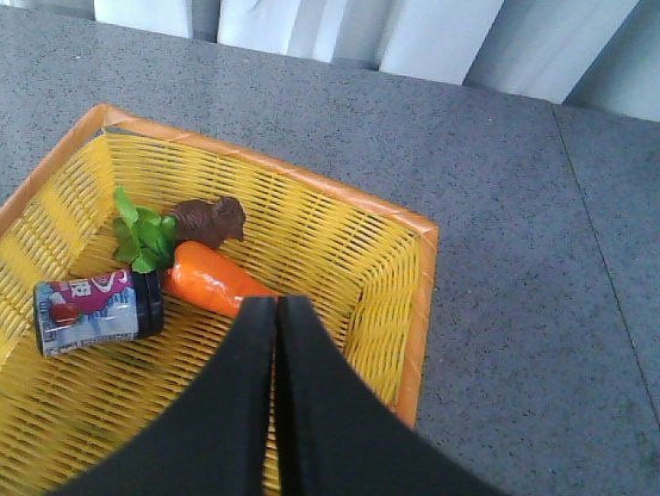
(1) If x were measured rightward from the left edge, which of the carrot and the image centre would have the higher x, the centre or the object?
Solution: The centre.
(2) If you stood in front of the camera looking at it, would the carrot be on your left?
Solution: No.
